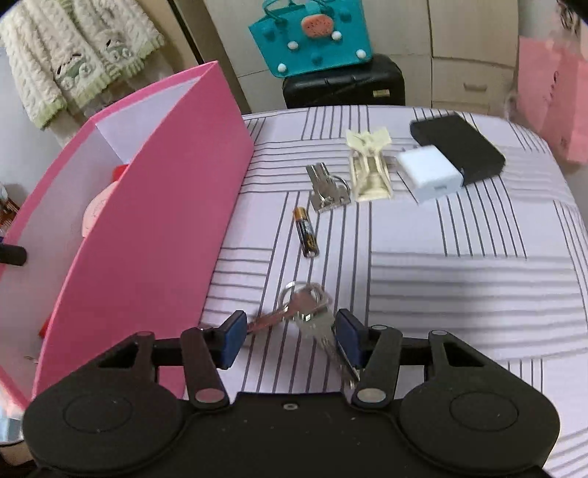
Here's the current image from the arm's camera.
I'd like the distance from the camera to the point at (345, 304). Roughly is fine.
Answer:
~17 cm
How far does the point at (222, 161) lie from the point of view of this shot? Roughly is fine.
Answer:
~22 cm
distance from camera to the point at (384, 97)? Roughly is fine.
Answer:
~65 cm
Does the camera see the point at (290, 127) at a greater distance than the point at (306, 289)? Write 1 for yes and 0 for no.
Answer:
1
